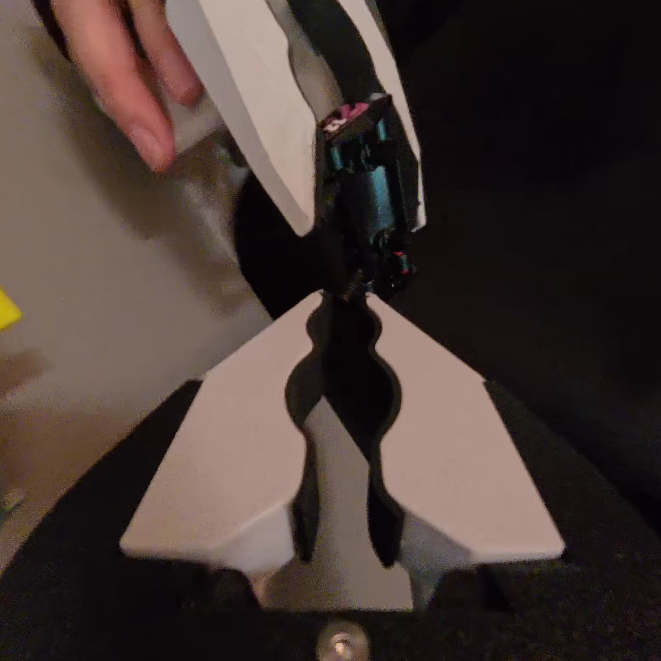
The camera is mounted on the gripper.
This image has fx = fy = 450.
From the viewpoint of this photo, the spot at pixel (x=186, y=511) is 0.069m away.
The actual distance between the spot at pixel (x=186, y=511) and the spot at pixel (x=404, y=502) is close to 0.034m.
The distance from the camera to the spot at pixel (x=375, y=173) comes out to 0.135m.
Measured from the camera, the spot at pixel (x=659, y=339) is 0.180m away.
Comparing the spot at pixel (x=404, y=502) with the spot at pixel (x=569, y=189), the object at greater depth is the spot at pixel (x=569, y=189).
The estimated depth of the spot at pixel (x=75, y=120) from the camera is 0.204m.
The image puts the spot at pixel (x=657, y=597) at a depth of 0.056m.
